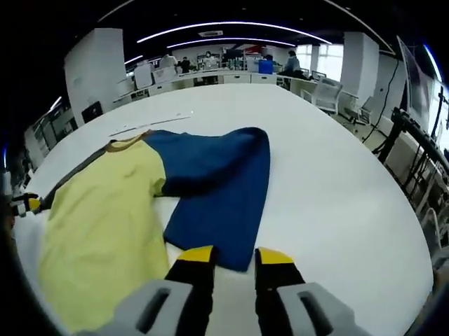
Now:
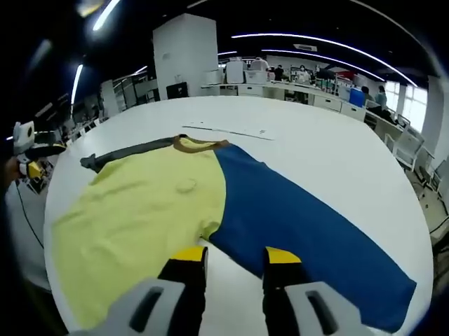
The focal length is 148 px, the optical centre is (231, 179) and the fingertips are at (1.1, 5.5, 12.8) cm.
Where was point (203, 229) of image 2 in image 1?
[153, 187]
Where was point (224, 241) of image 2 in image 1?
[173, 188]
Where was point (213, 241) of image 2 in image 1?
[165, 193]
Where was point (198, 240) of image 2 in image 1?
[153, 200]
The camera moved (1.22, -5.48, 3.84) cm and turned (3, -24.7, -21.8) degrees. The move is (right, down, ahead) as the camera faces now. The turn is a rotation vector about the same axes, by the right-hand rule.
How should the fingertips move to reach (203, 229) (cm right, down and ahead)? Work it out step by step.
Match in image 1: (153, 187)
Lens distortion: too large to triangulate
Depth by eye ≈ 15.2 cm
Right of the camera ≈ -3.1 cm
Down from the camera ≈ 5.5 cm
From the fingertips = (right, down, depth) - fingertips = (-3.1, 5.5, 15.2) - (1.1, 5.5, 12.8) = (-4.2, 0.0, 2.4) cm
Would the fingertips close on that exact spot? no
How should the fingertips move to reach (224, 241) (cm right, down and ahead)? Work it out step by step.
Match in image 1: (173, 188)
Lens distortion: too large to triangulate
Depth by eye ≈ 14.1 cm
Right of the camera ≈ -0.8 cm
Down from the camera ≈ 6.3 cm
From the fingertips = (right, down, depth) - fingertips = (-0.8, 6.3, 14.1) - (1.1, 5.5, 12.8) = (-1.9, 0.8, 1.3) cm
Would the fingertips close on that exact spot? maybe
